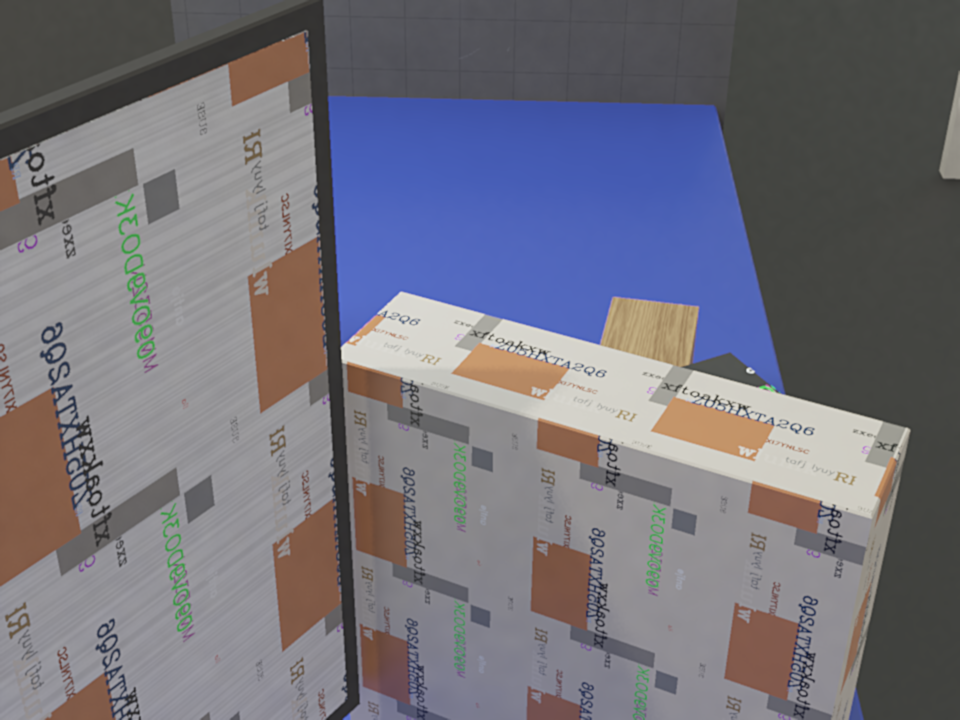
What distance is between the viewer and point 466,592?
0.592m

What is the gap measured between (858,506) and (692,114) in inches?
39.61

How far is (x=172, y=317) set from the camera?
46.2 cm

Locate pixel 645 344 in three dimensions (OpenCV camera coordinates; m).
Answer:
(0.108, -0.010, 0.947)

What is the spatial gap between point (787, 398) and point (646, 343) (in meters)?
0.409

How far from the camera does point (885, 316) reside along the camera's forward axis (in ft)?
9.464

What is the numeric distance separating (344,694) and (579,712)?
0.107 meters

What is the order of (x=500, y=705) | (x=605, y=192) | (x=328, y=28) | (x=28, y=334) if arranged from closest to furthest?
(x=28, y=334) → (x=500, y=705) → (x=605, y=192) → (x=328, y=28)

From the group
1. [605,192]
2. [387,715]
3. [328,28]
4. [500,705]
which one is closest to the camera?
[500,705]

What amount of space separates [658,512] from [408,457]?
104 millimetres

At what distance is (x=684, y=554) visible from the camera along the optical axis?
528 millimetres

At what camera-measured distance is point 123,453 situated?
0.464 m

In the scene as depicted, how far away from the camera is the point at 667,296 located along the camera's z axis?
3.767 feet

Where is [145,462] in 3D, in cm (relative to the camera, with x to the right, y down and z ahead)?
(-11.0, 3.4, 47.5)

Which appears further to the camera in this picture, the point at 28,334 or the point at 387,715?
the point at 387,715

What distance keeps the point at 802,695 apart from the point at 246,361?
239mm

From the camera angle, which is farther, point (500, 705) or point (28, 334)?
point (500, 705)

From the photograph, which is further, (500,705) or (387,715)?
(387,715)

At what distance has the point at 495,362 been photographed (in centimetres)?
55.9

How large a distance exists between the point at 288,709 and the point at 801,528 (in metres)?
0.233

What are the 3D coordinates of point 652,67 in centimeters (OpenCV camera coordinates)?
(17.2, -29.2, 144.5)

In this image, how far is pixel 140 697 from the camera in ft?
1.689

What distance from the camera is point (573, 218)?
125.7 cm
